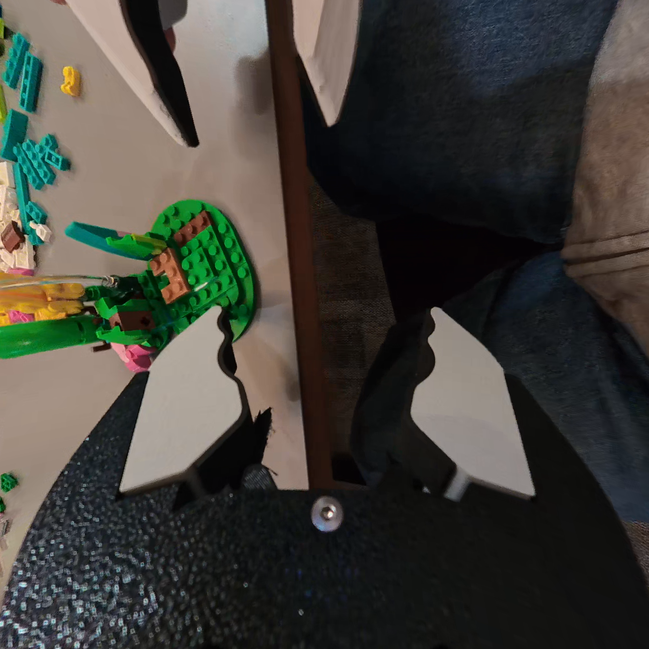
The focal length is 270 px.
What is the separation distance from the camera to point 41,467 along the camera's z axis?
236 millimetres

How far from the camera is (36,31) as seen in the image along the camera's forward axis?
0.558 ft

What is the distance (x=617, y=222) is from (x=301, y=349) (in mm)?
162

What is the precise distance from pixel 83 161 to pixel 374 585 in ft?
0.81

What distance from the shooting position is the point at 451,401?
76 mm

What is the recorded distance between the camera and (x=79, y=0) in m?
0.08

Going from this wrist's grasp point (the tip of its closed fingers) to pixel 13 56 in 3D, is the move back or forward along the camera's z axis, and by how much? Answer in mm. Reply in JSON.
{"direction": "forward", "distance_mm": 30}

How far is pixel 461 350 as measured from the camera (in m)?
0.10

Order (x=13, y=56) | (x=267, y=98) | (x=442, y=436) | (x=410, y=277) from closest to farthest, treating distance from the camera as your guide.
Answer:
(x=442, y=436) < (x=267, y=98) < (x=13, y=56) < (x=410, y=277)

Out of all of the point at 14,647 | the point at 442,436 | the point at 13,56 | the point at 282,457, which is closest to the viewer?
the point at 14,647

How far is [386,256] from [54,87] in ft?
1.13

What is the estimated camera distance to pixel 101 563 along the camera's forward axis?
0.05 m

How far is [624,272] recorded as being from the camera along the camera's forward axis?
0.13 m

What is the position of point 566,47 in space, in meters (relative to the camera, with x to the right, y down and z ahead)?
(0.156, -0.178, 0.175)

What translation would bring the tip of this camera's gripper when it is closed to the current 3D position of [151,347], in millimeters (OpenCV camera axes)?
(-97, 23, 9)

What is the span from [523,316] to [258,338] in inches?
9.28

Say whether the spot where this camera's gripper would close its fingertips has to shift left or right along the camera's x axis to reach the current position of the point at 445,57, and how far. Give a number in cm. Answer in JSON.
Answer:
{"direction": "right", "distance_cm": 9.0}

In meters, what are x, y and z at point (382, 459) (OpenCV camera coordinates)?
(0.062, 0.146, 0.295)

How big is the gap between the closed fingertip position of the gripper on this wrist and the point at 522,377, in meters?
0.19

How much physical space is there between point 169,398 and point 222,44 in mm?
159

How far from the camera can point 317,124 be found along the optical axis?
276 mm

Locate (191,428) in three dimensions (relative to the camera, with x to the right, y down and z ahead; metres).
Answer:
(-0.033, 0.026, 0.068)

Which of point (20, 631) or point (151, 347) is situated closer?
point (20, 631)

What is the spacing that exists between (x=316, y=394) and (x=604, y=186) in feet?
0.58

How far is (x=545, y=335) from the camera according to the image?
22.6 centimetres

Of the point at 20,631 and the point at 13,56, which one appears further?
the point at 13,56

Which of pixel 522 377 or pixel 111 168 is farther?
pixel 522 377
